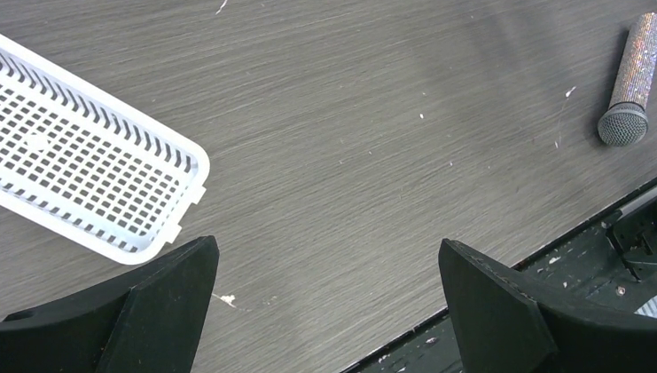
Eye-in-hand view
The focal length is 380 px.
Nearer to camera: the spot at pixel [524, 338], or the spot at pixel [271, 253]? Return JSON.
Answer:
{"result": "spot at pixel [524, 338]"}
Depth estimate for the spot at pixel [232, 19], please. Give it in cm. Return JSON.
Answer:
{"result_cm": 39.7}
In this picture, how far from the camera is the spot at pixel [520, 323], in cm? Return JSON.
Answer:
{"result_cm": 8.4}
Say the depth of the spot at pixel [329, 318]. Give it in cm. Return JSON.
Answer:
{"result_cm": 33.9}
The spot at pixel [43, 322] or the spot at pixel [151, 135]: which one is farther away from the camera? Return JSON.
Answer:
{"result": "spot at pixel [151, 135]"}
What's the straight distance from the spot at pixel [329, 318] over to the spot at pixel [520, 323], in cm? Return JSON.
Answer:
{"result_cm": 27.4}
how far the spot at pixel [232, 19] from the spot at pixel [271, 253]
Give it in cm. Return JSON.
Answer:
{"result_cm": 24.2}
